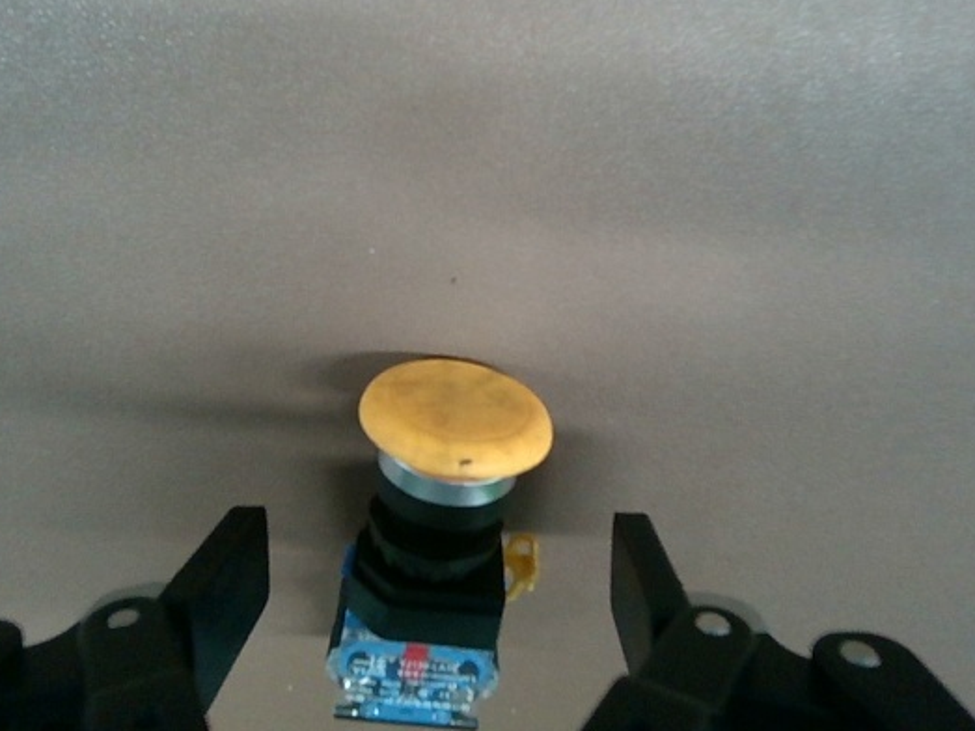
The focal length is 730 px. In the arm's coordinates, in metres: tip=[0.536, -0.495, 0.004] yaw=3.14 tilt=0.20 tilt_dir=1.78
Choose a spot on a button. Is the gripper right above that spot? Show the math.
Button: at (444, 552)
Spot straight below the gripper: (439, 564)
Offset right in the image ≈ 0.001 m
Offset up in the image ≈ 0.017 m
Image right, in the arm's axes = (cos(yaw), sin(yaw)) = (cos(3.14), sin(3.14)) = (-1.000, 0.002)
Image up, in the arm's axes = (-sin(yaw), cos(yaw)) = (-0.002, -1.000)
Move = offset right · image right + offset up · image up = 0.001 · (-1.000, 0.002) + 0.017 · (-0.002, -1.000) = (-0.001, -0.017) m
Target = tip + move = (0.536, -0.495) + (-0.001, -0.017) = (0.535, -0.512) m
Distance to move = √((-0.001)² + (-0.017)²) = 0.017 m
Lined up (within 0.02 m)? 0.017 < 0.02, so yes
